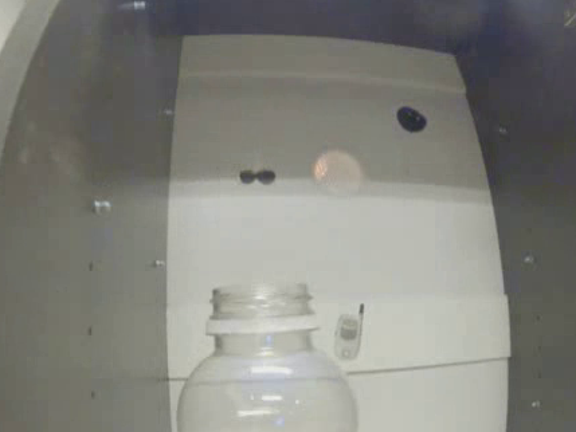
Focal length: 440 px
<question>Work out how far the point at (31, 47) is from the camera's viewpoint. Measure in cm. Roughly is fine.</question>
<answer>About 11 cm from the camera.</answer>
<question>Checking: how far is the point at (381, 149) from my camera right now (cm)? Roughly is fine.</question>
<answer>48 cm from the camera.</answer>
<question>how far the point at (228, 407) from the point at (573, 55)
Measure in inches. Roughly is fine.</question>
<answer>Best guess: 16 in.</answer>
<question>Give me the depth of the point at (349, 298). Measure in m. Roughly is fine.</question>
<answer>Roughly 0.41 m from the viewpoint.</answer>
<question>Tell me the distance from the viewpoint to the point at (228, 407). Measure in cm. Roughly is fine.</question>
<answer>Roughly 12 cm.</answer>
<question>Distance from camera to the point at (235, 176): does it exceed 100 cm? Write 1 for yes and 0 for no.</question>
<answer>0</answer>
